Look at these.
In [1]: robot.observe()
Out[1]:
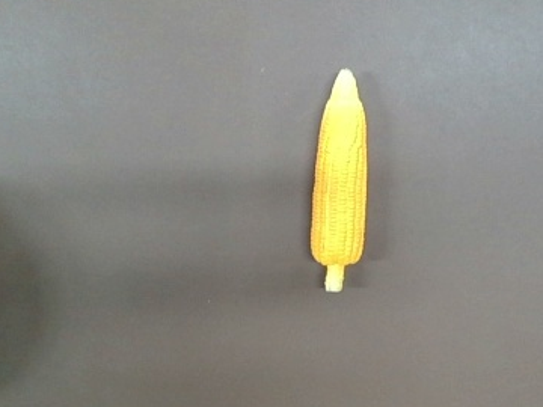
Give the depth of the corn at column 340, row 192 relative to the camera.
0.524 m
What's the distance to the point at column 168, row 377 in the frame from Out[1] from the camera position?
0.642 m
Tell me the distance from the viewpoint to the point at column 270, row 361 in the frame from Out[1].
0.616 m
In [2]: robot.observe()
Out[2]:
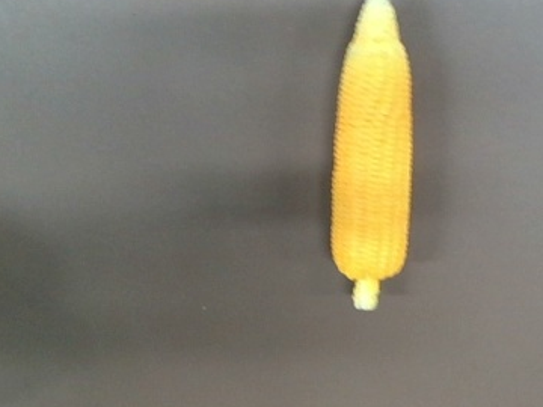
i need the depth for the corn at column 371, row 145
0.342 m
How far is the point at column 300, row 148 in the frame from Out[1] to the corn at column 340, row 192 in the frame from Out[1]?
0.071 m
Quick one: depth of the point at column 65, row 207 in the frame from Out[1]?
0.628 m
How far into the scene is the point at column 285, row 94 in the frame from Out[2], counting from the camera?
0.390 m
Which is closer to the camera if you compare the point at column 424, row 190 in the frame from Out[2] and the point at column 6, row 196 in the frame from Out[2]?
the point at column 424, row 190 in the frame from Out[2]
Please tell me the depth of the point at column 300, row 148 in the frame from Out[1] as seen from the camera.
0.571 m
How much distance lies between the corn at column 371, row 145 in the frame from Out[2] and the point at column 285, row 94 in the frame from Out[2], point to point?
0.078 m
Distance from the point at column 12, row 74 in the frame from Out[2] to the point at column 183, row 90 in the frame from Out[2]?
0.123 m
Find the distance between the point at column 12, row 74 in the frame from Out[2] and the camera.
0.435 m
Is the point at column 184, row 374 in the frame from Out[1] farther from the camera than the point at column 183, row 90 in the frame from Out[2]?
yes
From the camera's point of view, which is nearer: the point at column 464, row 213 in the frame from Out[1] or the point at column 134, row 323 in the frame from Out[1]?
the point at column 464, row 213 in the frame from Out[1]
